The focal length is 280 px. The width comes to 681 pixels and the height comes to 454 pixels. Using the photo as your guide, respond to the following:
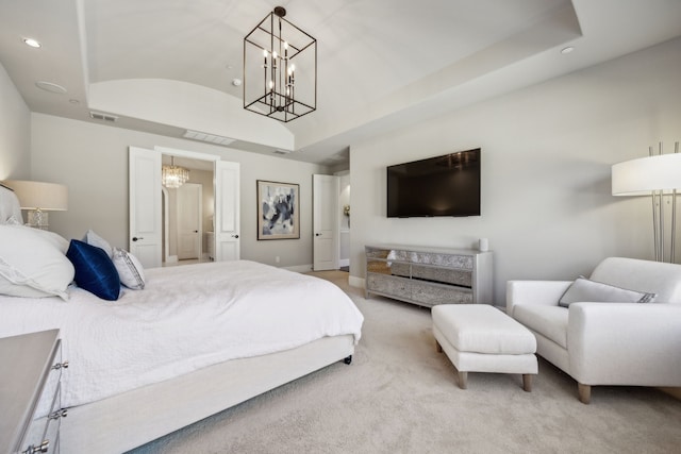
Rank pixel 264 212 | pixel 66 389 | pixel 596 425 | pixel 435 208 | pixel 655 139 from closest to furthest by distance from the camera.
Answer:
1. pixel 66 389
2. pixel 596 425
3. pixel 655 139
4. pixel 435 208
5. pixel 264 212

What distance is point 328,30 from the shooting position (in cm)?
296

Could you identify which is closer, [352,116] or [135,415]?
[135,415]

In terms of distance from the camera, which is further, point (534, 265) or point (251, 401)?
point (534, 265)

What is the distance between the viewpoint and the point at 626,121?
8.26ft

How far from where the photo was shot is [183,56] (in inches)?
137

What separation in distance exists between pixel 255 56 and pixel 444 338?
12.2ft

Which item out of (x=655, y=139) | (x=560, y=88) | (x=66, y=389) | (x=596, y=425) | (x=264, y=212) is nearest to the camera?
(x=66, y=389)

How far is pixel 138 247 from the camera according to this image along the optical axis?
416cm

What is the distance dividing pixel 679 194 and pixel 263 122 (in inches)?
200

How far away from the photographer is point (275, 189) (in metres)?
5.78

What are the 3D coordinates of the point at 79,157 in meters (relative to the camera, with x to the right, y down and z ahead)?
(-3.58, -0.95, 3.89)

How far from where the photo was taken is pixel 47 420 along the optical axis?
31.9 inches

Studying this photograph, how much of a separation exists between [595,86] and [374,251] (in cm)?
291

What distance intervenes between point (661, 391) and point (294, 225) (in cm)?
537

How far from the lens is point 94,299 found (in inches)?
56.9

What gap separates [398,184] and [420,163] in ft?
1.51

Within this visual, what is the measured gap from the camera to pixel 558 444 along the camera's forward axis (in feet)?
4.59

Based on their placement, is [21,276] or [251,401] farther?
[251,401]

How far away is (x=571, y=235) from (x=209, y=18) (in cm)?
421

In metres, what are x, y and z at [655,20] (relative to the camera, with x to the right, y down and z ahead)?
(2.32, -1.52, 2.09)

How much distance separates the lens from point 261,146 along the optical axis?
5027 millimetres

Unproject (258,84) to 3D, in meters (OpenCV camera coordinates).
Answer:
(-1.17, -2.03, 4.04)
